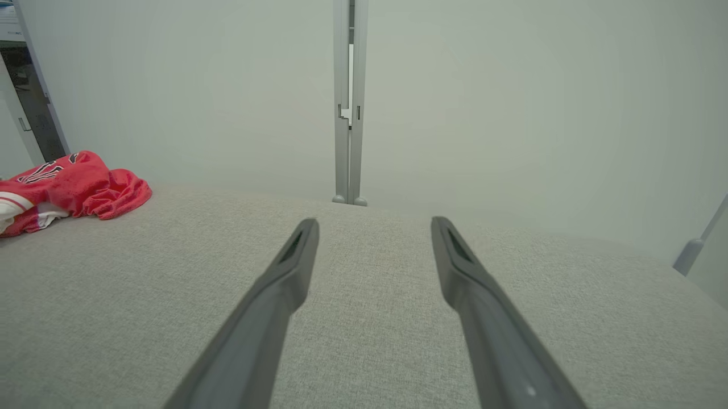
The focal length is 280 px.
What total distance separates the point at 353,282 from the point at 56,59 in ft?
4.05

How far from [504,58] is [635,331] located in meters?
0.59

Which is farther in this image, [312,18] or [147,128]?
[147,128]

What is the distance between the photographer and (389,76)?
0.70 meters

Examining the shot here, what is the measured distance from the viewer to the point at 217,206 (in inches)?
18.45

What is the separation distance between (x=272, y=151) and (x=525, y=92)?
2.260 ft

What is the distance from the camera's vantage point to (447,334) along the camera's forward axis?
0.839ft

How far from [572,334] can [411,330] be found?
15.7 cm

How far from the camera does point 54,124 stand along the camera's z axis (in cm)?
92.4

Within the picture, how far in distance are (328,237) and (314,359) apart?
182 mm

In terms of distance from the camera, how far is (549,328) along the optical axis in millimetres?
269

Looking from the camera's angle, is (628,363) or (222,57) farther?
(222,57)

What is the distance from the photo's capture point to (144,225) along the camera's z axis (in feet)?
1.32

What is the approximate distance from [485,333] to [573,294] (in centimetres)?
33.6

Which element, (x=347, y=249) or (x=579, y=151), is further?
(x=579, y=151)

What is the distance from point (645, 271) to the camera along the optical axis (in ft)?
1.23

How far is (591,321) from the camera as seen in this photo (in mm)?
279

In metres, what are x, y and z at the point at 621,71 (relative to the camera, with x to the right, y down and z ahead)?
(0.575, -0.296, 0.599)

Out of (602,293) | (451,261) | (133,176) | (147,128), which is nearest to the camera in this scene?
(451,261)

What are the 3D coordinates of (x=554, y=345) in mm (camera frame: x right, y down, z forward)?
(174, 130, 251)

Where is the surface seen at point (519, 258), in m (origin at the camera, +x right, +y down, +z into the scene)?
(0.209, 0.073, 0.373)

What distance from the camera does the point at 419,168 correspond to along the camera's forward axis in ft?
2.56

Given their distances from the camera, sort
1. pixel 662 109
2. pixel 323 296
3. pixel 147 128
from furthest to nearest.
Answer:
pixel 147 128, pixel 662 109, pixel 323 296
